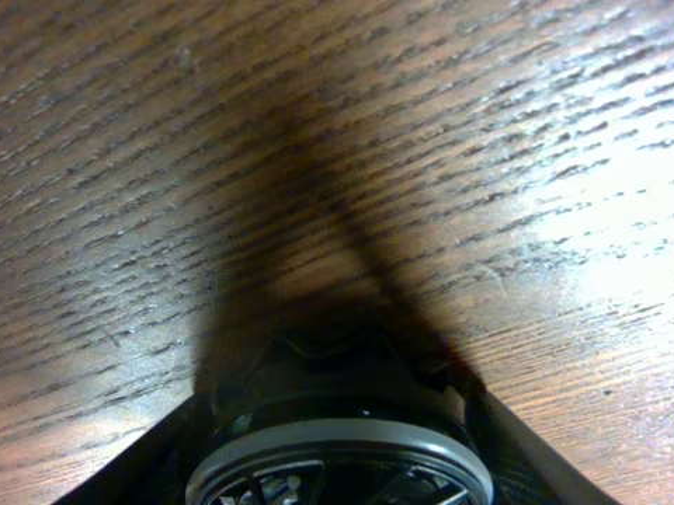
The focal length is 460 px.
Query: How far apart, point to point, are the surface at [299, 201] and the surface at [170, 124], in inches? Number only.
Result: 0.8
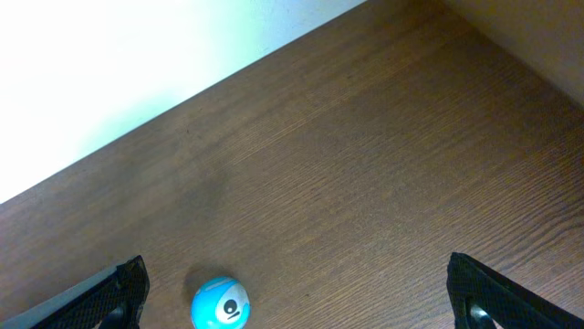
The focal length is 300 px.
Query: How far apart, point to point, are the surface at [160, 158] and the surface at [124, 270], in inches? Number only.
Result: 14.8
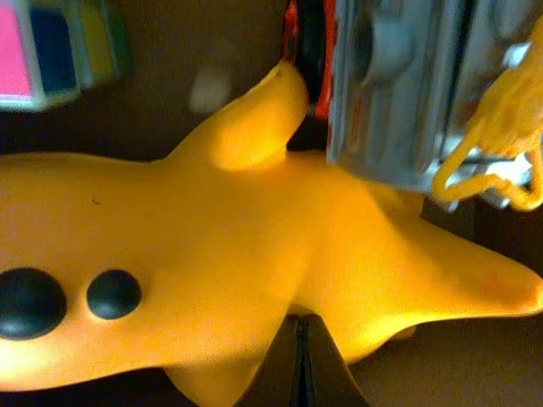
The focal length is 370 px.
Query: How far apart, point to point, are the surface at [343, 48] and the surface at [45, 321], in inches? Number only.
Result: 3.4
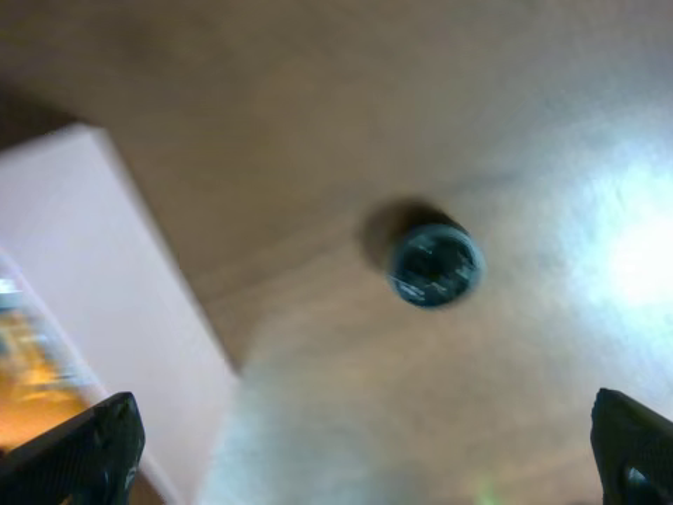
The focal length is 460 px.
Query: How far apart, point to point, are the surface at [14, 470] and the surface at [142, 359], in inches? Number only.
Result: 6.8
